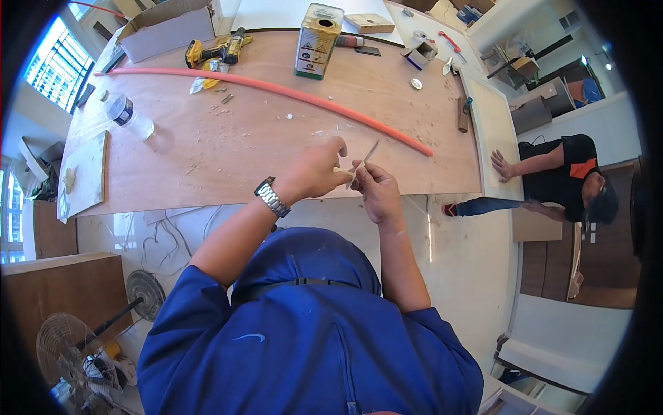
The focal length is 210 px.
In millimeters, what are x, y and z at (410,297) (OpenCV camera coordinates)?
(164, 168, 356)

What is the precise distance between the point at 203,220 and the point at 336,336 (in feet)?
4.442

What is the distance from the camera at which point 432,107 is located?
0.731 m

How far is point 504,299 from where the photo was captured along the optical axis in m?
1.836

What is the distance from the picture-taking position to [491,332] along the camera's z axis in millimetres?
1867

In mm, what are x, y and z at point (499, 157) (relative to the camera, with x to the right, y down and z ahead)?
(870, -256, 760)

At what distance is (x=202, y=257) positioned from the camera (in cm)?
27.3

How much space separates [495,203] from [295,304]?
1641 mm

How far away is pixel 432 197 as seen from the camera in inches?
62.30

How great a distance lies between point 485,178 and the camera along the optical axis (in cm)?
74.6

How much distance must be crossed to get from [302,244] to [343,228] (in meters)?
1.116

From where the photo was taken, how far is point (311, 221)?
138.3 centimetres

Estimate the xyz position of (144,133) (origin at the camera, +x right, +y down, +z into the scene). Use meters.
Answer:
(-0.591, -0.249, 0.479)

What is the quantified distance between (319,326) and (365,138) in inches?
23.19

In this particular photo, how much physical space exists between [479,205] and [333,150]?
161.5cm

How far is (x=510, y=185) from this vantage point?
79.1 cm

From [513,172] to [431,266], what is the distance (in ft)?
3.599

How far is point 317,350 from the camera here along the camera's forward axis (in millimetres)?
173
